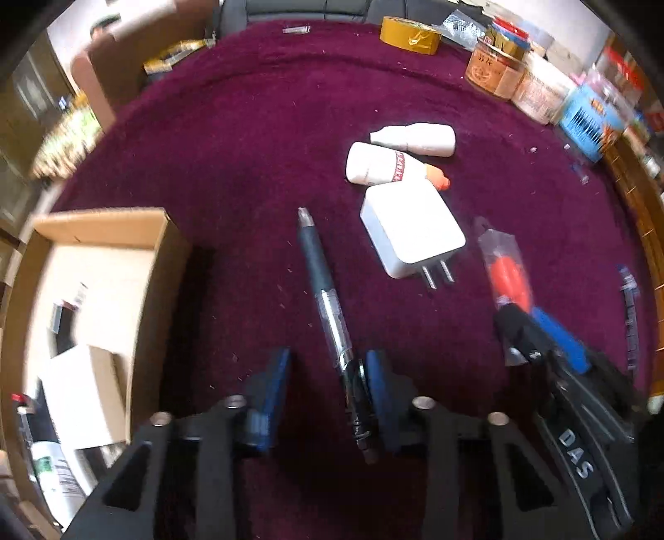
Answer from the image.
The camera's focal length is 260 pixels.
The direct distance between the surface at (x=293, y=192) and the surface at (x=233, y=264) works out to 0.06 meters.
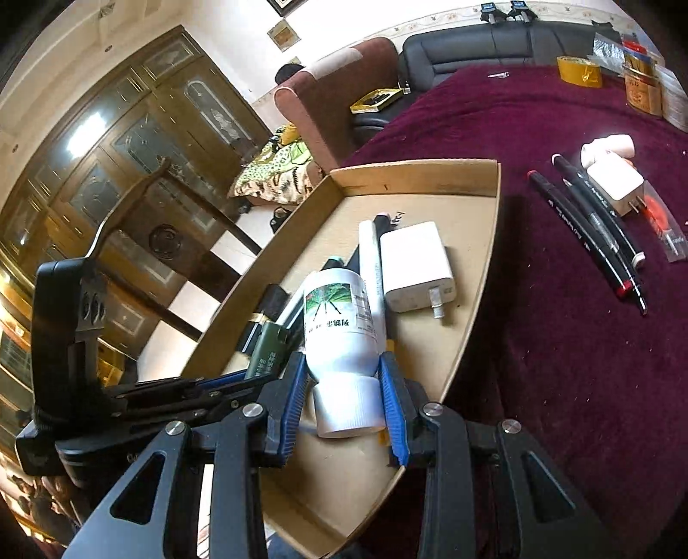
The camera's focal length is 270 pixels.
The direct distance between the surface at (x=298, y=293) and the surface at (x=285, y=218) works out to 1.72 meters.
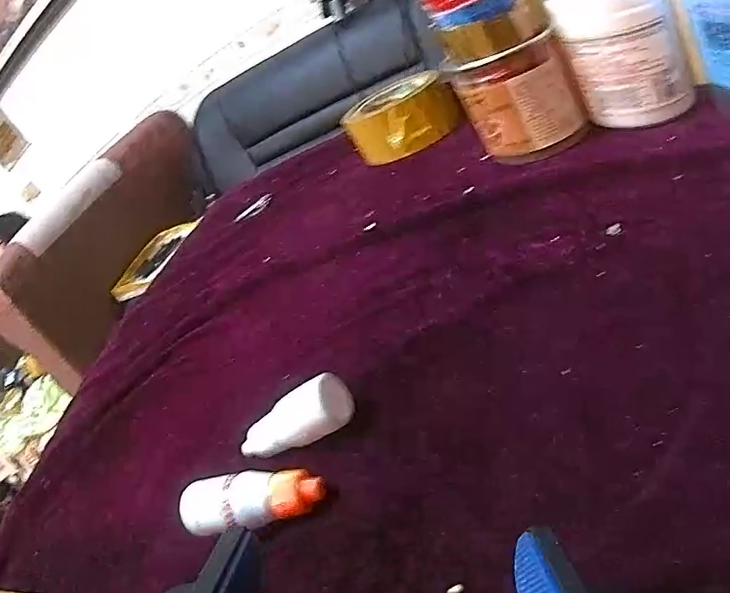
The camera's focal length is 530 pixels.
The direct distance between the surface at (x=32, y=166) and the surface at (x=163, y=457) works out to 2.44 meters.
